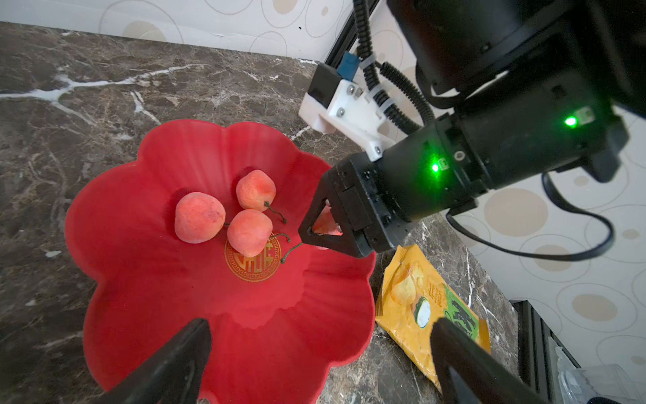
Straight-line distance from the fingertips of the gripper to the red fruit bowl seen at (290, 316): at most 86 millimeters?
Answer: no
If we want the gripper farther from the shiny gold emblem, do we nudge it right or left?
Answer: right
